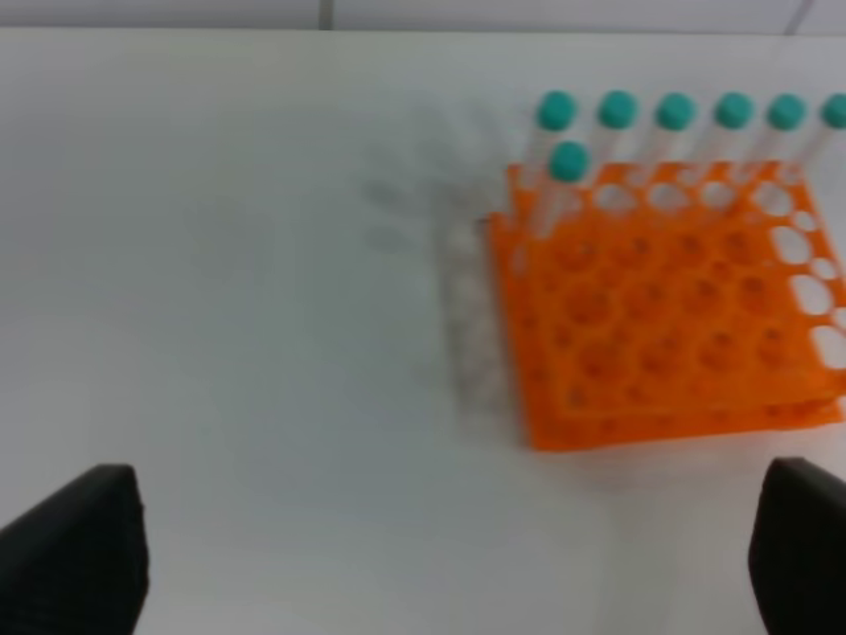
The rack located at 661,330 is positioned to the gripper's right.
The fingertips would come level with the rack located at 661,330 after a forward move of 12.8 inches.
